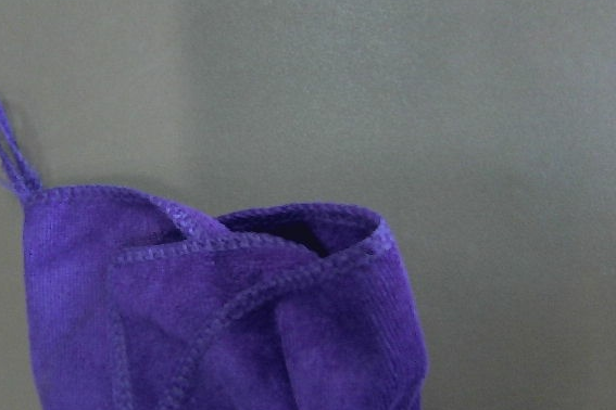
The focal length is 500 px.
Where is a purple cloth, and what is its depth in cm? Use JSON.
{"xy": [233, 356], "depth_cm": 15.1}
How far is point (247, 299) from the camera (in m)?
0.152
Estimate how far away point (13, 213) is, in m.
0.190
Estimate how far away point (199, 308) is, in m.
0.159
